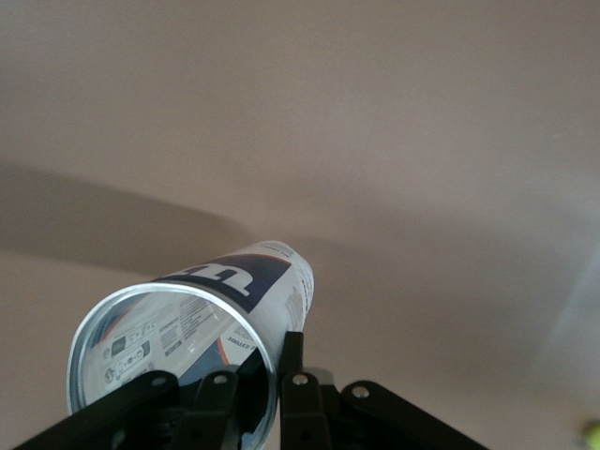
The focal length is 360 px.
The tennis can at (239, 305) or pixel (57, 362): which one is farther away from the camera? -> pixel (57, 362)
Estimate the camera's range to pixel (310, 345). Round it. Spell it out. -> forty-five centimetres
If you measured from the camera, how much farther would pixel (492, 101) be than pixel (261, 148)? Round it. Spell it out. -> six centimetres
